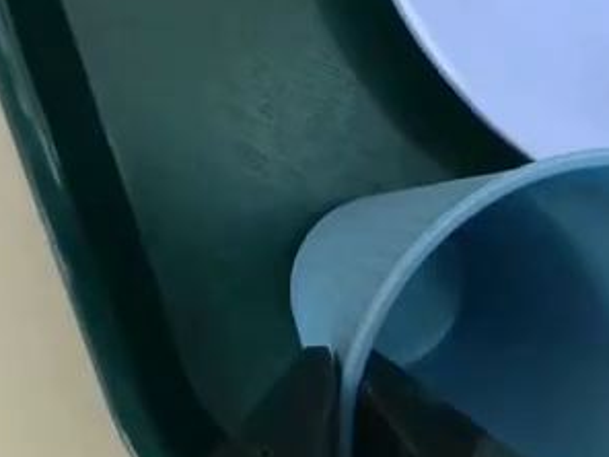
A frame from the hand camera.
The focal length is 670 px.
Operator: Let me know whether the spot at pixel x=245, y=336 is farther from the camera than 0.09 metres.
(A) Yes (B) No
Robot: A
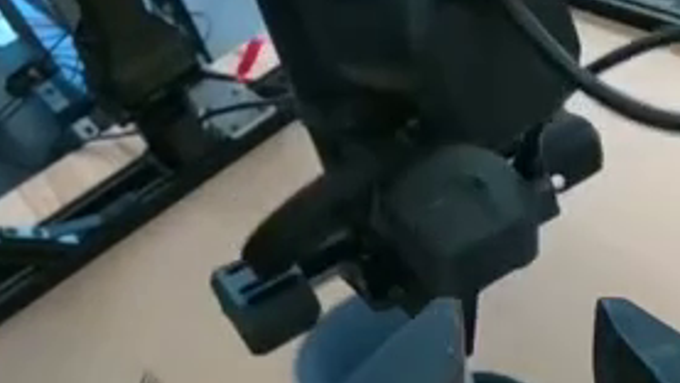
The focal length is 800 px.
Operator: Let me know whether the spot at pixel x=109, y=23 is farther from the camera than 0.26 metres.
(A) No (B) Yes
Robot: B
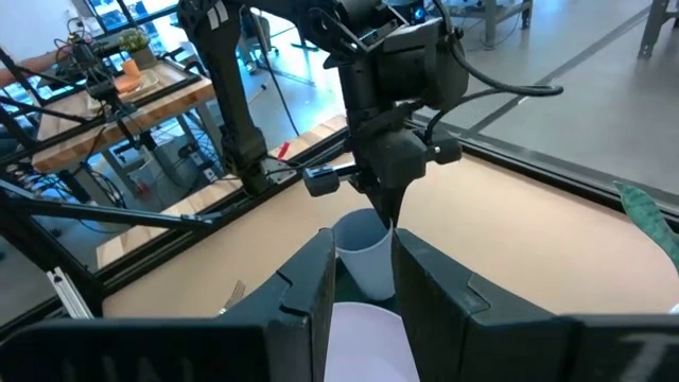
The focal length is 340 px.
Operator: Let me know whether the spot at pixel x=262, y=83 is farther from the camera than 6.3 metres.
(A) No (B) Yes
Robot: A
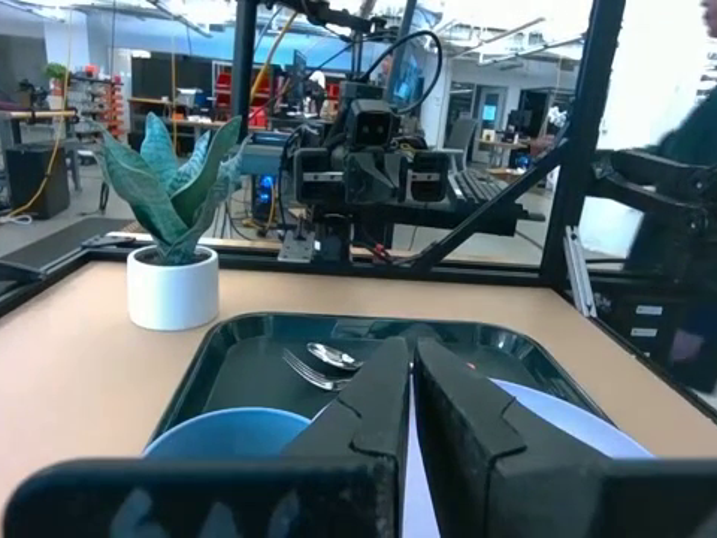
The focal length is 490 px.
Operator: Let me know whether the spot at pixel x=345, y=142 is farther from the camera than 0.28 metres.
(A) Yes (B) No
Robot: A
